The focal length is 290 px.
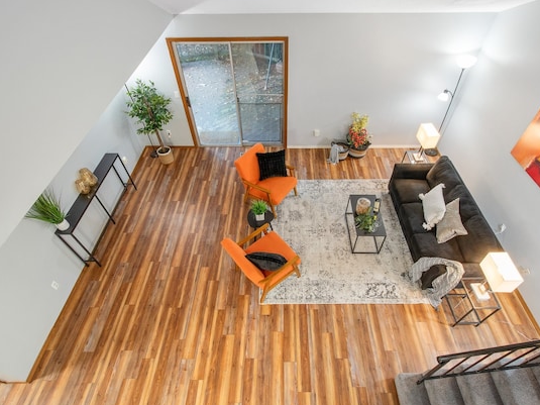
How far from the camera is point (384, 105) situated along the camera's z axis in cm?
518

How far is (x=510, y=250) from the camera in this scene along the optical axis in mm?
3769

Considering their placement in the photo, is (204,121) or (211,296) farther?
(204,121)

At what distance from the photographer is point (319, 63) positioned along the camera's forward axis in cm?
468

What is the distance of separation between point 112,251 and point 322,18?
460cm

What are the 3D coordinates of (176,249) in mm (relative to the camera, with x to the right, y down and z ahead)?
(-1381, 695, 4261)

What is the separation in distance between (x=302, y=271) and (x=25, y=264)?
322 cm

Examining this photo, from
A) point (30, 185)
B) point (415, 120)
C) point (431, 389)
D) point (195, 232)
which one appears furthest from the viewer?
point (415, 120)

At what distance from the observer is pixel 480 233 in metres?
3.51

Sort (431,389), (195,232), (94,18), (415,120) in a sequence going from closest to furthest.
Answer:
(94,18) → (431,389) → (195,232) → (415,120)

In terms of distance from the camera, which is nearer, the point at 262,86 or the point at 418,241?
the point at 418,241

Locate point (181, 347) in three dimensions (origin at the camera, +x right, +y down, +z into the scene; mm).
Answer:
(-1024, 1672, 3355)

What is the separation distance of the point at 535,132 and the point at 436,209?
1369mm

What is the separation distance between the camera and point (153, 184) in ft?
17.1

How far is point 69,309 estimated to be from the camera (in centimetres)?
367

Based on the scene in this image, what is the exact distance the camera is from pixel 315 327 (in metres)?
3.48

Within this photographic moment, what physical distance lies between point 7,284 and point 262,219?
2908 millimetres

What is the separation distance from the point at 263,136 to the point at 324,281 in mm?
3182

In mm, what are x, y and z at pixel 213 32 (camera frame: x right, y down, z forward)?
(-864, -2591, 4380)

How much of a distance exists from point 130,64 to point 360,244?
3.56m

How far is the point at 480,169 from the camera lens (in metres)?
4.39

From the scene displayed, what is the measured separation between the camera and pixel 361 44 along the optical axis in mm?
4481

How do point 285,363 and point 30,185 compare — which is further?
point 285,363
